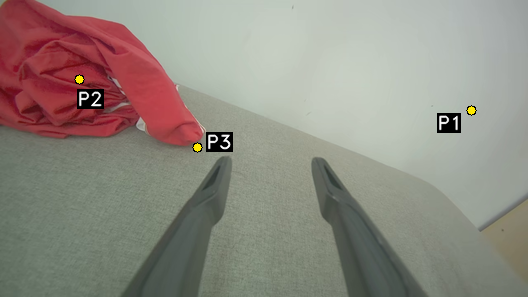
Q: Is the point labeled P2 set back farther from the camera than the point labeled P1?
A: No.
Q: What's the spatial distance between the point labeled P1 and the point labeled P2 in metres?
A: Approx. 1.051 m.
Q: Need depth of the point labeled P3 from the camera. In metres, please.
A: Approx. 0.278 m.
